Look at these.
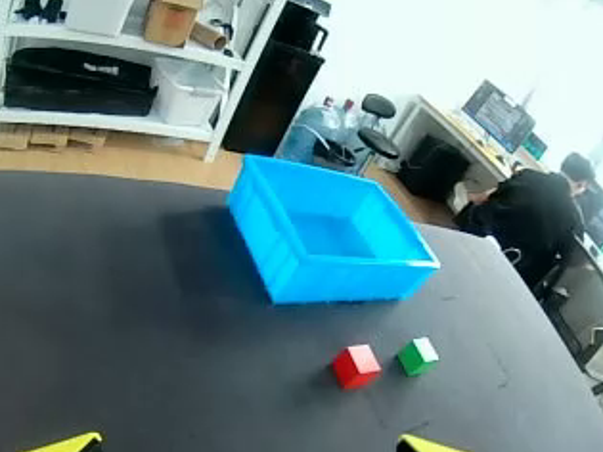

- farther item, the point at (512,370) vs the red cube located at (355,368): the point at (512,370)
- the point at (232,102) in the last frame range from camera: 189.0 cm
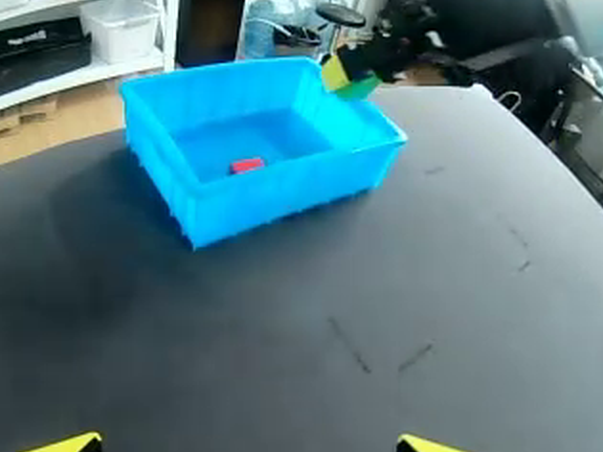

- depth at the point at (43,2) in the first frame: 126.4 cm
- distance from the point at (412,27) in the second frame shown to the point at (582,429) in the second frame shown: 39.0 cm
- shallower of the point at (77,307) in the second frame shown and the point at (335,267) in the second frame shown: the point at (77,307) in the second frame shown
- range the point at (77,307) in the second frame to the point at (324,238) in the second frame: 21.4 cm
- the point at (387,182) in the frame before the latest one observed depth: 296.7 cm
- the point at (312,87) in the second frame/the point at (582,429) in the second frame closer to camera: the point at (582,429) in the second frame
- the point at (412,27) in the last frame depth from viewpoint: 23.7 cm
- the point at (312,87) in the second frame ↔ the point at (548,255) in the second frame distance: 36.2 cm
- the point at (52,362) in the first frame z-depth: 23.7 cm
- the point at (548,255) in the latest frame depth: 45.9 cm
